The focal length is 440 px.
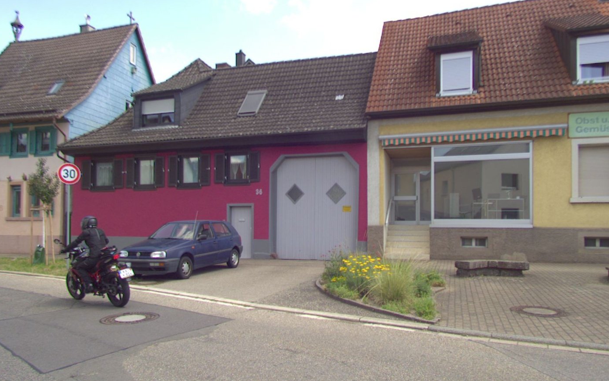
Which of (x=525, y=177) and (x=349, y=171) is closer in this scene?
(x=349, y=171)

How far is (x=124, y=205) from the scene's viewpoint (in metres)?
17.8

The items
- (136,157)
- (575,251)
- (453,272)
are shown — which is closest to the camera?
(453,272)

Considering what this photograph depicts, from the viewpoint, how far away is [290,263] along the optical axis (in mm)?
14185

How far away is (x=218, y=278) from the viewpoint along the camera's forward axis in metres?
10.7

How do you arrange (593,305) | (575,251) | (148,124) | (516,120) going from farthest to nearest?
1. (148,124)
2. (516,120)
3. (575,251)
4. (593,305)

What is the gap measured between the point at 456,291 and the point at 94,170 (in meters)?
15.8

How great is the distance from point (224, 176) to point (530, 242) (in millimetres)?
10533

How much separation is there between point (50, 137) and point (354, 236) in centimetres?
1442

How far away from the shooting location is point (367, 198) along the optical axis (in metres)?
14.8

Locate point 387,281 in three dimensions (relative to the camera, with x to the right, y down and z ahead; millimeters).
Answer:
(1389, 1476, 7259)

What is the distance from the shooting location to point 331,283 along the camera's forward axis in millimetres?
9278

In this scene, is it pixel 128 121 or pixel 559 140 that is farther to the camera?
pixel 128 121

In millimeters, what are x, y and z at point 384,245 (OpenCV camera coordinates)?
(2647, 1759, 14440)

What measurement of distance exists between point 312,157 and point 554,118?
7645mm

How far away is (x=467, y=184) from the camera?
58.2ft

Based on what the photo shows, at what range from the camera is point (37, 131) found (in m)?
19.9

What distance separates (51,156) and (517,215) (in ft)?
62.4

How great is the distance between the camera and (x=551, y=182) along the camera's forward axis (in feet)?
43.0

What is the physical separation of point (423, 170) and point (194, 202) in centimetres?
877

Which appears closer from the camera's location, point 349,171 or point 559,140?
point 559,140

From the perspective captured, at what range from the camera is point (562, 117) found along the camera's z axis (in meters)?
13.2

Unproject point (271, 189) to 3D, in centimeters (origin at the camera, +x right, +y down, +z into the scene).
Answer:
(-122, -1, 1591)
